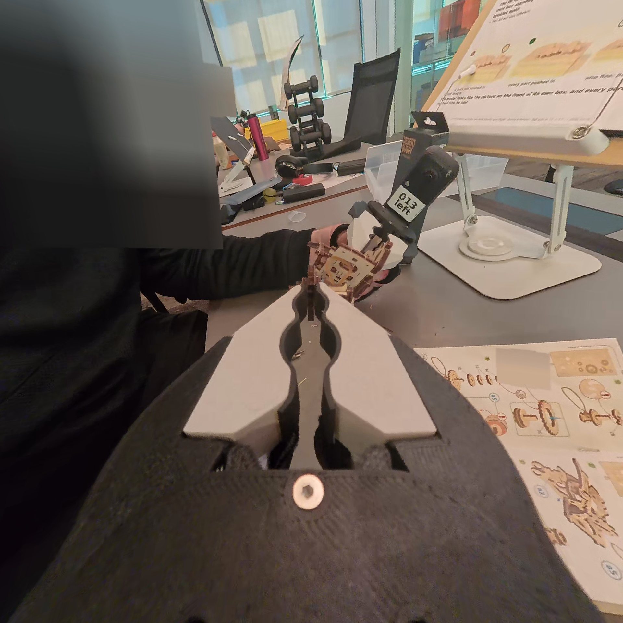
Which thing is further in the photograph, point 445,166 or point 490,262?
point 490,262

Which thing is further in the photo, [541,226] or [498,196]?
[498,196]

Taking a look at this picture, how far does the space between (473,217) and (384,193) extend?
0.741ft

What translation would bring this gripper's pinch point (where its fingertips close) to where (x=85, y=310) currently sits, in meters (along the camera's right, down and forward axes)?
(-0.245, 0.014, 0.130)

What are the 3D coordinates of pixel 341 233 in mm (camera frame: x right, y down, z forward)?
(33, -85, 286)

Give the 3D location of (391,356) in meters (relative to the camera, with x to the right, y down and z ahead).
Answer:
(0.026, 0.015, 0.086)

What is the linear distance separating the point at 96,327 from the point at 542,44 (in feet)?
1.981

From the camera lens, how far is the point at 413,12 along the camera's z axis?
150.97 inches

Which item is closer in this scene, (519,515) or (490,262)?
(519,515)

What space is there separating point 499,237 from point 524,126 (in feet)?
0.648

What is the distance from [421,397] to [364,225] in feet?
0.687

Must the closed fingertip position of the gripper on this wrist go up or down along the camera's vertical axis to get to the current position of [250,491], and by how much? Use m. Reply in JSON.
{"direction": "down", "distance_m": 0.049}

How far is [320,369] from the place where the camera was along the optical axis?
0.315 m

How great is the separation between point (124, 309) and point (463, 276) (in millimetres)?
474

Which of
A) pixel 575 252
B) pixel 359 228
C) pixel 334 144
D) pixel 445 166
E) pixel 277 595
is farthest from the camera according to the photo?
pixel 334 144

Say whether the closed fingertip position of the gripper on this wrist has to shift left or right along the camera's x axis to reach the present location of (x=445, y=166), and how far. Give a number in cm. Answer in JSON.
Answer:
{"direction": "right", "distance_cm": 14.0}

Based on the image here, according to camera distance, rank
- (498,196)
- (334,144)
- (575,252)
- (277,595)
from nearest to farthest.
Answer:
(277,595)
(575,252)
(498,196)
(334,144)

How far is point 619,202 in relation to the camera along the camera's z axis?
0.456 m

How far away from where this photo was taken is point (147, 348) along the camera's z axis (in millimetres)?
415

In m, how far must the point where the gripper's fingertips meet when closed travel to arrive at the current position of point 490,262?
0.370

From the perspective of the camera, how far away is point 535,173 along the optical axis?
7.002 ft

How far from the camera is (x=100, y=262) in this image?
31.3cm

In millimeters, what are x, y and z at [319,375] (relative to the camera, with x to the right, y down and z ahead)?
(9, 75, 307)

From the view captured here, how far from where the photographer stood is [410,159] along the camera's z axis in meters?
0.384

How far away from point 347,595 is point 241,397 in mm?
45

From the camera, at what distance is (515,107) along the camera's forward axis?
30.1cm

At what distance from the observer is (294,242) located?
0.399 m
